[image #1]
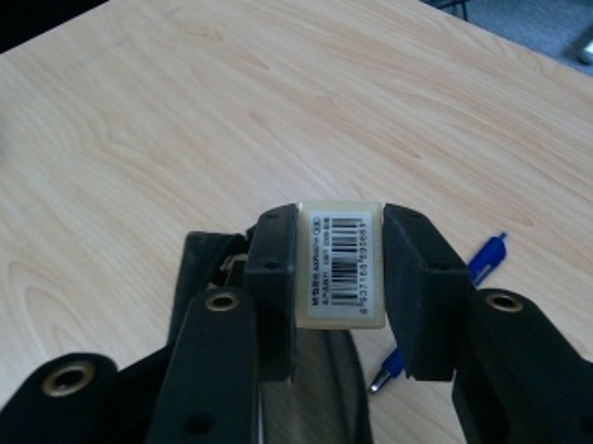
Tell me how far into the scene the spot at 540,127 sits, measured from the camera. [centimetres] 34.4 cm
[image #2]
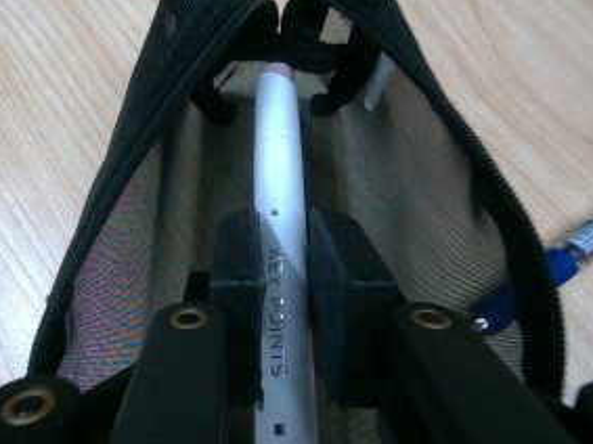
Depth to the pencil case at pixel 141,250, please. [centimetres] 15.6 cm
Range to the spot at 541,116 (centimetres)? 19.5 cm
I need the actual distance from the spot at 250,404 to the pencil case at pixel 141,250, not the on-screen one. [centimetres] 9.2 cm
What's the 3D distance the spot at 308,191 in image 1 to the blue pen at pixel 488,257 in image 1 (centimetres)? 13.8 cm
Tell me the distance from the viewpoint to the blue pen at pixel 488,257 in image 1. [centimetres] 27.0 cm
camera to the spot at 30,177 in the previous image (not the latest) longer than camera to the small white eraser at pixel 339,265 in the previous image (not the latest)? yes
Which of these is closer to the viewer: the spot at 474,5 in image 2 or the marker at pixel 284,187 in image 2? the marker at pixel 284,187 in image 2
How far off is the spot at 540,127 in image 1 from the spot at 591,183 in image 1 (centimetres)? 6.6 cm
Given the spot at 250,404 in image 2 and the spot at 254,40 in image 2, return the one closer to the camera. the spot at 250,404 in image 2
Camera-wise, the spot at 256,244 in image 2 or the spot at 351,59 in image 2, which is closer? the spot at 256,244 in image 2
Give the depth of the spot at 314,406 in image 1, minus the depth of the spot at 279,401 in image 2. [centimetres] 14.7 cm
